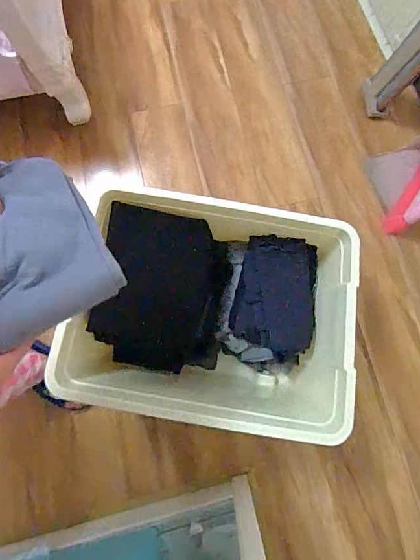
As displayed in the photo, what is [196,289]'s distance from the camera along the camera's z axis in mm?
878

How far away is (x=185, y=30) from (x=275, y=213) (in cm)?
96.3

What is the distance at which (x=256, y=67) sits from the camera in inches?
47.14

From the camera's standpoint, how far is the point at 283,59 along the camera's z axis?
1.200 metres

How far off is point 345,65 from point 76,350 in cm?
119.8

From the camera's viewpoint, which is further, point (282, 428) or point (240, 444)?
point (240, 444)

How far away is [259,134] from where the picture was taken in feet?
3.868

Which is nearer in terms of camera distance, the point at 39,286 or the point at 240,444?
the point at 39,286

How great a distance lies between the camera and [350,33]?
1124mm

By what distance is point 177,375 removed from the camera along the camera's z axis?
95.3 centimetres

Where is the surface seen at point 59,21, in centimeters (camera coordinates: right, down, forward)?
(-48.2, -82.8, 105.5)

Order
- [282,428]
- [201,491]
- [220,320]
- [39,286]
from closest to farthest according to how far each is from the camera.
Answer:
[39,286] → [282,428] → [220,320] → [201,491]

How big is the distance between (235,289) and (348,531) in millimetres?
627

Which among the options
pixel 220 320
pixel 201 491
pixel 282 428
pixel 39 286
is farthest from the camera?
pixel 201 491

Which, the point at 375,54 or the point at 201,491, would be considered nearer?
the point at 201,491

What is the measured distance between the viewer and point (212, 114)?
47.12 inches

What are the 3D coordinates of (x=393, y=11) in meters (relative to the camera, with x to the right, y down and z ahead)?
(0.610, -0.888, 1.050)

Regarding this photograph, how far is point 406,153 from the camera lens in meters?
1.066

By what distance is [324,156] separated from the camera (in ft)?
3.759

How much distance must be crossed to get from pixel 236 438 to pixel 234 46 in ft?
4.057

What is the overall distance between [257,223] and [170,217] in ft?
0.621

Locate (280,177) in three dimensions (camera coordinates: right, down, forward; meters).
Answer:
(0.223, -0.334, 1.121)

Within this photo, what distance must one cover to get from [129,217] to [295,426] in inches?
20.04
